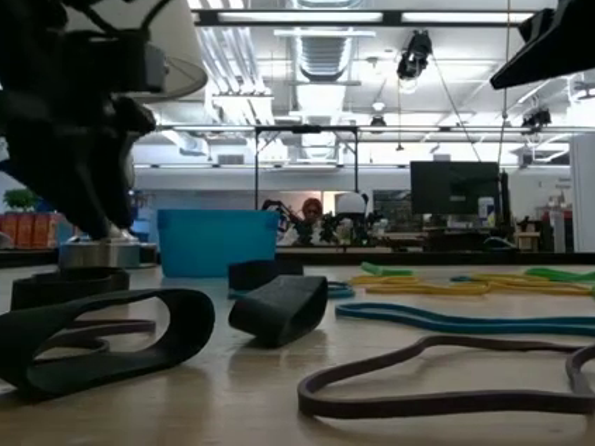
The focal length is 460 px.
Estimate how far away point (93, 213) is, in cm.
31.8
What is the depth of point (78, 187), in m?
0.311
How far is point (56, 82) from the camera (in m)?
0.306
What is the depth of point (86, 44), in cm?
30.8
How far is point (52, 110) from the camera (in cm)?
27.5
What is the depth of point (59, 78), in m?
0.306
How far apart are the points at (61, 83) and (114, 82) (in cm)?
3.5
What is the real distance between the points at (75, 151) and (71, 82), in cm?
4.7
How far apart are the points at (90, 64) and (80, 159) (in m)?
0.065
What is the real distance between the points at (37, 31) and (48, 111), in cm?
7.8
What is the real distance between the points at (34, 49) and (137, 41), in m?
0.070
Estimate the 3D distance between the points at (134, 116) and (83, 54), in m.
0.086
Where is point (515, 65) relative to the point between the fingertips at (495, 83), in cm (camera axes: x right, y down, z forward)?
0.9, -1.1, -1.6
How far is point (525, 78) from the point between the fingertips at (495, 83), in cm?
2.3
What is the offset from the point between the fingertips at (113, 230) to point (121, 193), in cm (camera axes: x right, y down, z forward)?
0.0, -2.7, 1.5
